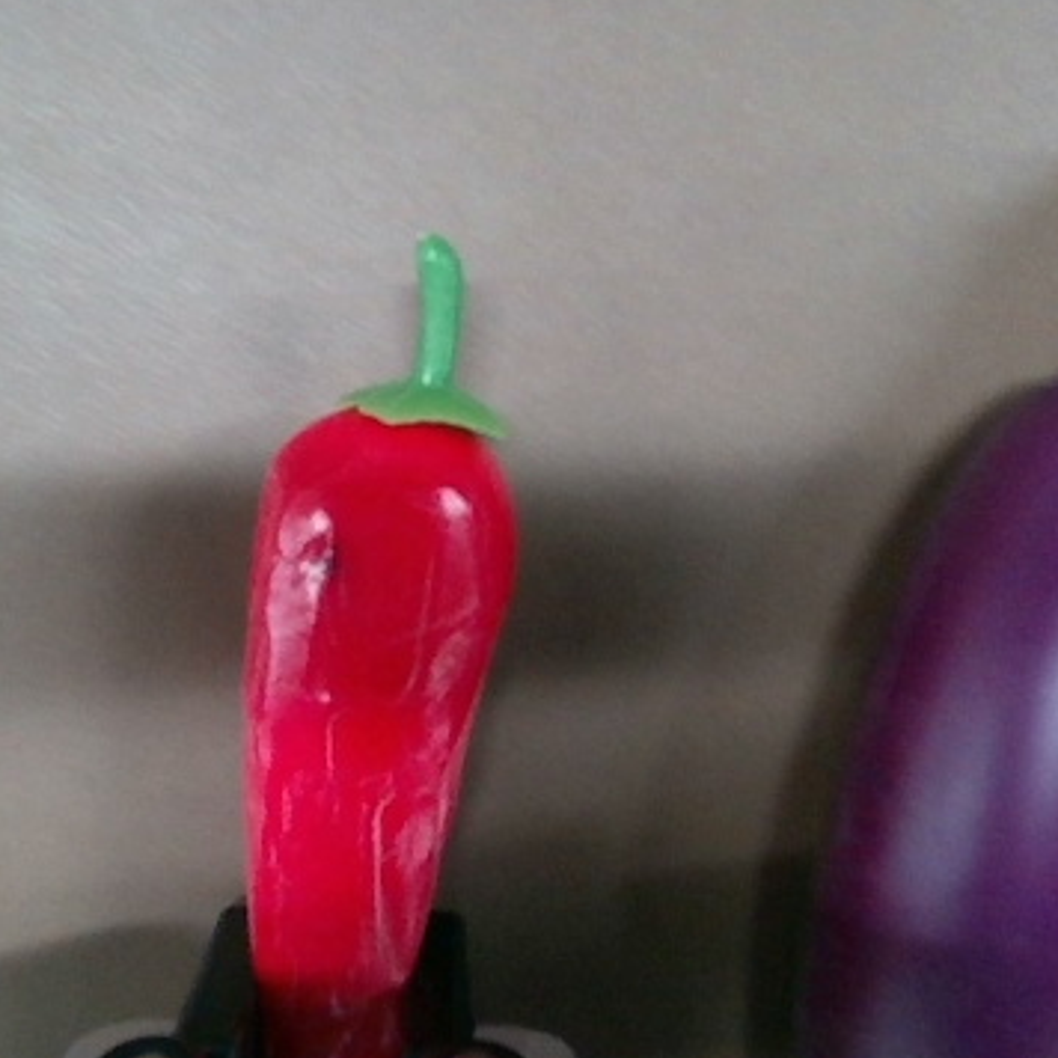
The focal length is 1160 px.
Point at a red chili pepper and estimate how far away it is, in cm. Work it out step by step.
Position in the image: (384, 524)
Edges: (248, 726), (464, 751)
Size in pixels = sqrt((464 - 248)**2 + (751 - 726)**2) = 217 px
True size ~ 2.4 cm
Distance = focal length * true size / size in pixels = 1160 * 2.4 / 217 = 12.8 cm
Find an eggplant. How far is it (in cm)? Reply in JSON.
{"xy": [1000, 842], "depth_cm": 13.0}
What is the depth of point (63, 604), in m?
0.149
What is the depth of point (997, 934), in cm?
13.1
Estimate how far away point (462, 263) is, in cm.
14.6
